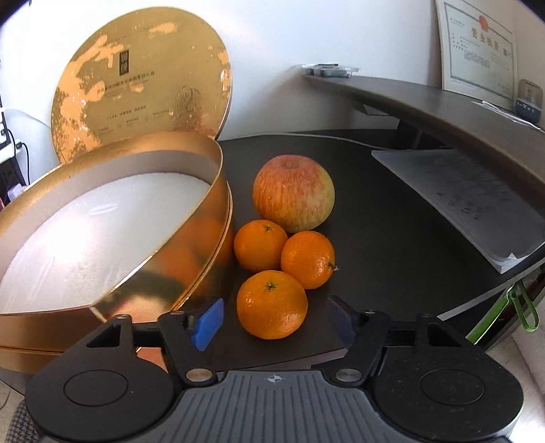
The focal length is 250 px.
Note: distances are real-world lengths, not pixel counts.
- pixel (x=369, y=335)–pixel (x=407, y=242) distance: 0.194 meters
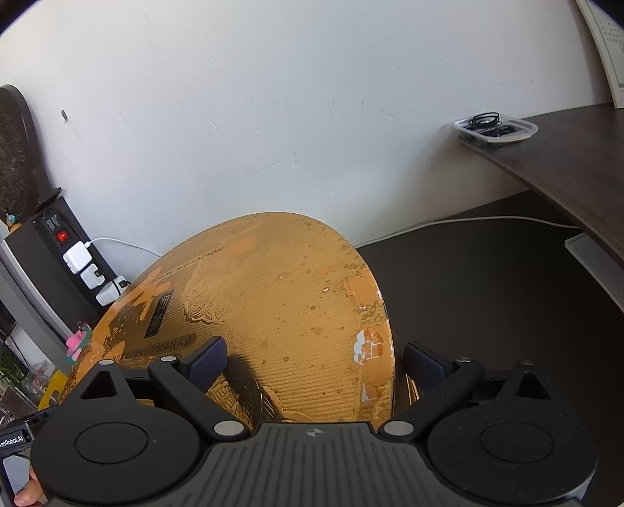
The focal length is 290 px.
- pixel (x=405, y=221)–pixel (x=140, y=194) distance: 0.471 meters
